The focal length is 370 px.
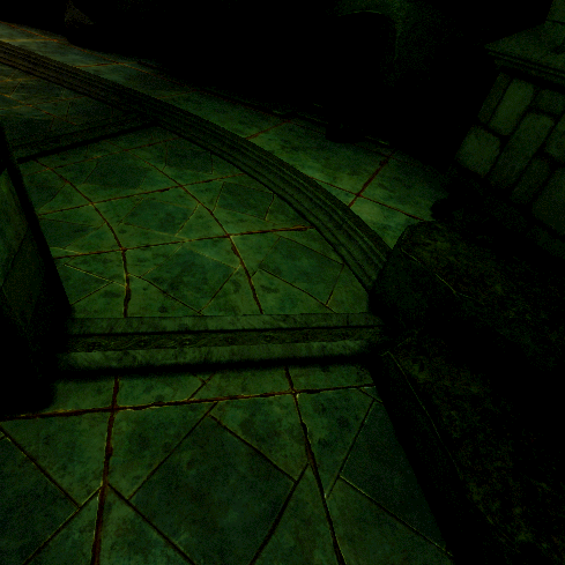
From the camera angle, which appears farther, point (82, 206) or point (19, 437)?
point (82, 206)

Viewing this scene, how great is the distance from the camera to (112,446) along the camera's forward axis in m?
2.18

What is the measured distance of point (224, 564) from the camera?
1880 millimetres

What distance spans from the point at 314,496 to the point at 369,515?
0.33 m

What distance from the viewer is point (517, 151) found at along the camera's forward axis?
463cm

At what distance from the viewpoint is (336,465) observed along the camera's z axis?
2375 mm

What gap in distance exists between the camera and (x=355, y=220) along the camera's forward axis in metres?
4.35

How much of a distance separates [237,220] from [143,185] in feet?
4.26

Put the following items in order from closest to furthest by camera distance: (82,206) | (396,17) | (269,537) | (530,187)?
(269,537) < (82,206) < (530,187) < (396,17)

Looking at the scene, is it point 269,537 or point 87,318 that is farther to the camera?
point 87,318

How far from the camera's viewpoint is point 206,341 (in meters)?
2.86

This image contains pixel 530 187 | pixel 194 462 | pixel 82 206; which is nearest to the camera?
pixel 194 462

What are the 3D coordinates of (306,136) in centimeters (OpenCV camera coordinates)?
(42, -258, 644)

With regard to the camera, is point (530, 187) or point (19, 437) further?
point (530, 187)

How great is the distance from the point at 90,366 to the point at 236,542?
4.56 feet

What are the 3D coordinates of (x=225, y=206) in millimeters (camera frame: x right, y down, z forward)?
(-713, -960, 4561)

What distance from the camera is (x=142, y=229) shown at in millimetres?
3851

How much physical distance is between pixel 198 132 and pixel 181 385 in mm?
4674

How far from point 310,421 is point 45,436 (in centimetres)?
161

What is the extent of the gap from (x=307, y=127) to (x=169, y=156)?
112 inches

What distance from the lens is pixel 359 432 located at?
102 inches

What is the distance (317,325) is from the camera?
10.4ft

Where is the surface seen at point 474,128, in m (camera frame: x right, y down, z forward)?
(2.73, -2.21, 5.24)
